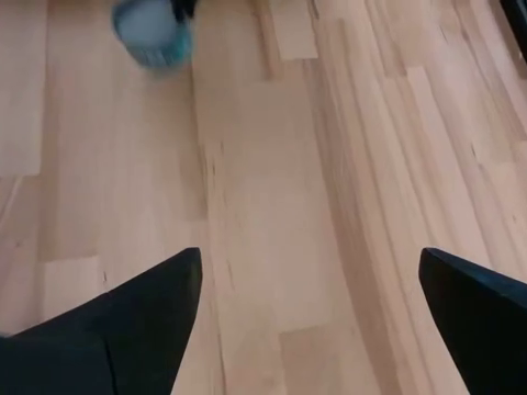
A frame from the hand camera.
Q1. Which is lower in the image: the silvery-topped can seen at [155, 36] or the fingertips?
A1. The fingertips

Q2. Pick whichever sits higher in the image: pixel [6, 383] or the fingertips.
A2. The fingertips

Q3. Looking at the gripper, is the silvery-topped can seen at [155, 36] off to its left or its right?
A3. Left

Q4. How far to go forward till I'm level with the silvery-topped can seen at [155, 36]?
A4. Around 9.5 in

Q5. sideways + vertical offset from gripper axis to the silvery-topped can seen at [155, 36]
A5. Left by 4.7 in; up by 3.1 in

